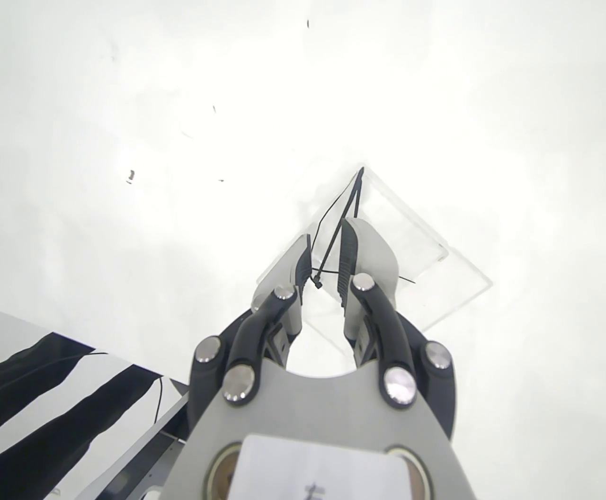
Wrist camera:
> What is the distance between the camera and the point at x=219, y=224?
Looks like 0.168 m.
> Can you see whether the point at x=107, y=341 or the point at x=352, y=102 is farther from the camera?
Looks like the point at x=107, y=341.
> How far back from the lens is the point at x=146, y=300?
The point at x=146, y=300 sits about 0.203 m away.
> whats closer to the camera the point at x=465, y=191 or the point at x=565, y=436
the point at x=465, y=191
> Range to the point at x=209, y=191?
About 0.162 m.
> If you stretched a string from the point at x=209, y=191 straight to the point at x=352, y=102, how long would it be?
That's roughly 0.120 m.
